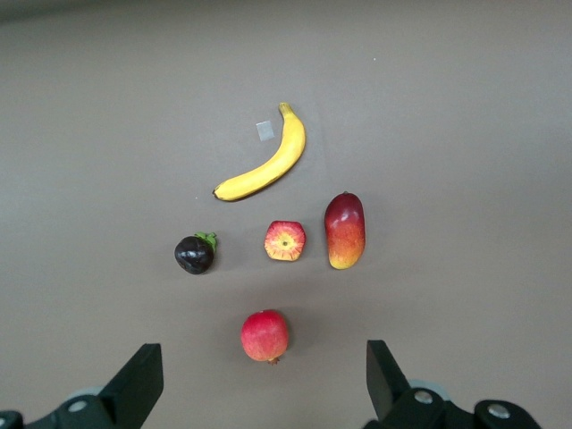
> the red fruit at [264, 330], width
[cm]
Just about 7.3 cm.
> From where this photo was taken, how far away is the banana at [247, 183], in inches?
About 21.9 in from the camera.
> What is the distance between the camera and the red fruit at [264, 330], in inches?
21.0 in.
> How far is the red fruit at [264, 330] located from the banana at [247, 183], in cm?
They're about 23.1 cm apart.
